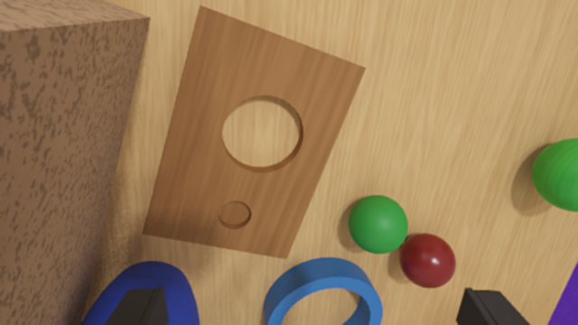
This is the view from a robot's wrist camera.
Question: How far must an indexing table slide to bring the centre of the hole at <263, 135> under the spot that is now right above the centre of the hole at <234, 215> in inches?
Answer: 2.4 inches

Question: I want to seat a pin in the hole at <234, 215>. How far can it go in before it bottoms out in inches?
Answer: 0.3 inches

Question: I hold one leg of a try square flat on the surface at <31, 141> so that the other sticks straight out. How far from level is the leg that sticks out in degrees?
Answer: 0 degrees

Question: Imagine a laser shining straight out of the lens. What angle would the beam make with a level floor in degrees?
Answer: 64 degrees

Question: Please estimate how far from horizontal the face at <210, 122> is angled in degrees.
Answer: 0 degrees

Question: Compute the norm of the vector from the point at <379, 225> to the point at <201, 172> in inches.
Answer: 4.9 inches

